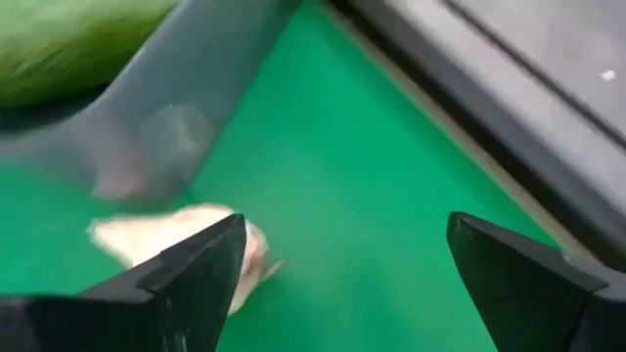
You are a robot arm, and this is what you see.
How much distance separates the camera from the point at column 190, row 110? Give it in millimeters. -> 120 mm.
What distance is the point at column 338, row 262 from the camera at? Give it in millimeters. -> The point at column 338, row 262 sits about 144 mm away.
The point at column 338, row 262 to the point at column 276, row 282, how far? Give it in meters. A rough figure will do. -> Best guess: 0.03 m.
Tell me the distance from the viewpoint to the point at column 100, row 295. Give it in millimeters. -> Estimated at 54 mm.
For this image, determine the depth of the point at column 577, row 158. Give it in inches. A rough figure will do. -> I'd estimate 6 in.
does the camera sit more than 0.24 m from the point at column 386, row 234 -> Nope.
